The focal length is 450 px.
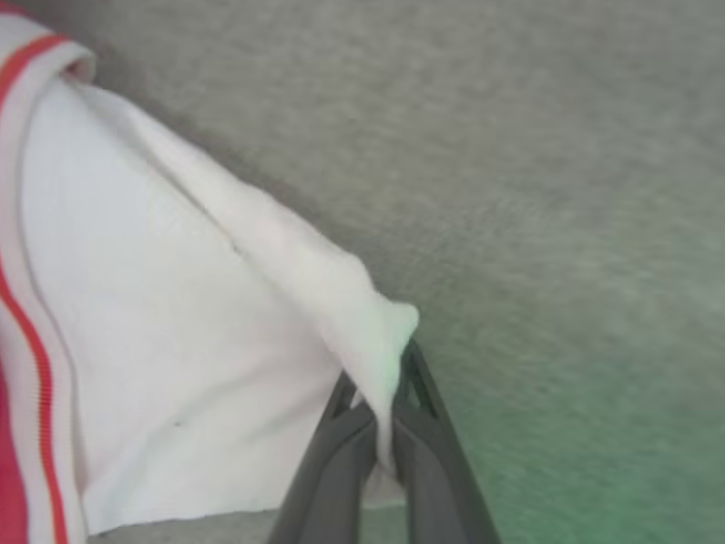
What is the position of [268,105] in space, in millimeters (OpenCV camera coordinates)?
(-22, -40, 112)

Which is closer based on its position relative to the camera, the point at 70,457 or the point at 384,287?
the point at 384,287

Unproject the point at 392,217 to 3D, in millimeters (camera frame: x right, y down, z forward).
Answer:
(7, -12, 102)

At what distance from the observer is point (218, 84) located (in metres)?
0.115

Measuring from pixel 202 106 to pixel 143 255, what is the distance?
40 millimetres

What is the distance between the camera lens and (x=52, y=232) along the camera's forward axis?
4.67 inches

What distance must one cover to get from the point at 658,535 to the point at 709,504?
12mm

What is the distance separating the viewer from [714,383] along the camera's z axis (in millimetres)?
85

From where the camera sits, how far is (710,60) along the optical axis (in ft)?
0.303

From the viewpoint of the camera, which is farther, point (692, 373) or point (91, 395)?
point (91, 395)

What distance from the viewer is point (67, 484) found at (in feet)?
0.401

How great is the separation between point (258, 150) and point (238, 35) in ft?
0.099

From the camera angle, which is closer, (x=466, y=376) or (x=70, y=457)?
(x=466, y=376)

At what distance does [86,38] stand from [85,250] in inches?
2.27

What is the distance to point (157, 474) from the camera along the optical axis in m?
0.118

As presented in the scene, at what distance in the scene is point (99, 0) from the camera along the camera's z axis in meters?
0.126

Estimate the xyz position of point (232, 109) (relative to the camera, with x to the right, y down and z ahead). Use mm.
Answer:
(-31, -39, 114)

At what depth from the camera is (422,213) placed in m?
0.101

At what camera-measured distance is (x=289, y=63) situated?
11.2cm

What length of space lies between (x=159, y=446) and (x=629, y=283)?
0.396 feet

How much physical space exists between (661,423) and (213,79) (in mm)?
128
